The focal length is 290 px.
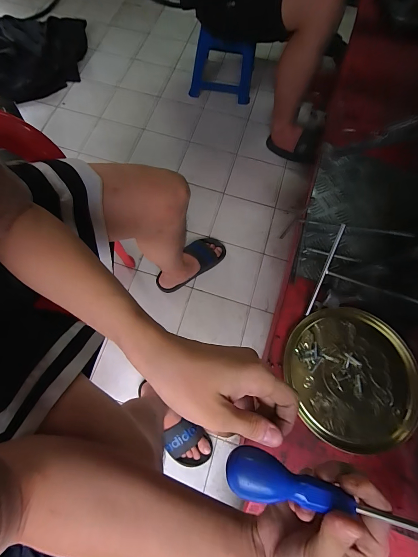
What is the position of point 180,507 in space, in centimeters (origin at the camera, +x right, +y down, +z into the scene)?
(-2.9, 21.2, 27.3)

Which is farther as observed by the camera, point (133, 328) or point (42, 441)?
point (42, 441)

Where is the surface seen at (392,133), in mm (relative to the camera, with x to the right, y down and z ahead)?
(322, -262, 550)

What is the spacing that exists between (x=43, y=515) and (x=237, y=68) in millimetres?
1682

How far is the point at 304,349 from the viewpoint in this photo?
1.996 ft

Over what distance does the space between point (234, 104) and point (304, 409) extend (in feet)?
4.078

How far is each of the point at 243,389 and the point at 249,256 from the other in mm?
828

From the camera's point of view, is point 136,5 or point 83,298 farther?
point 136,5

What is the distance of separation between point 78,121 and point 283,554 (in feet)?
4.767

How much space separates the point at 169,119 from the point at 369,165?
32.10 inches

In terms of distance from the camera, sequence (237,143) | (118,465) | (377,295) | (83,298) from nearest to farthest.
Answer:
(83,298) → (118,465) → (377,295) → (237,143)

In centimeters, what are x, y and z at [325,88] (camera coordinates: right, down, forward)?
(43.3, -72.6, 113.3)

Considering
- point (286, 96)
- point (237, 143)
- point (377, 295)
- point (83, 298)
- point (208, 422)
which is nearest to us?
point (208, 422)

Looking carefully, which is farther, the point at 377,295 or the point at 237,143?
the point at 237,143

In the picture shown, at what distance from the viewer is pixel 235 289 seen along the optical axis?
3.167 ft

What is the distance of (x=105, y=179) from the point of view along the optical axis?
0.437m

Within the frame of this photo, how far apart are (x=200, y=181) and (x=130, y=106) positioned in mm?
475

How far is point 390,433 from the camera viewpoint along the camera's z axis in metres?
0.578

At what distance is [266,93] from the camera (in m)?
1.286

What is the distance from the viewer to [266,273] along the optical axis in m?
1.010

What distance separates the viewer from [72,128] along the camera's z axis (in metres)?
1.204

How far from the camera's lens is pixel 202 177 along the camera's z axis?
116.5cm

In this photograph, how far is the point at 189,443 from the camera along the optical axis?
76.9cm
